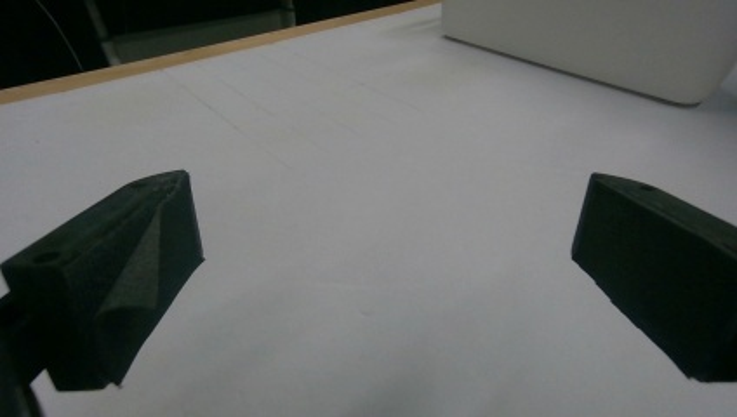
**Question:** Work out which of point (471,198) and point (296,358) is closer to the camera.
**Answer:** I'd say point (296,358).

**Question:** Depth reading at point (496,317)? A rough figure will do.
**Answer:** 16 cm.

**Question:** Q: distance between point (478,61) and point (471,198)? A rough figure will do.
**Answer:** Estimated: 23 cm.

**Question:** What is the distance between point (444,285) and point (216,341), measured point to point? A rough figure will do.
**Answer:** ~10 cm

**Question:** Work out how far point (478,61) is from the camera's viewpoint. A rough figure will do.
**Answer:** About 38 cm.

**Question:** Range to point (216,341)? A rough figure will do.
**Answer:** Roughly 15 cm from the viewpoint.

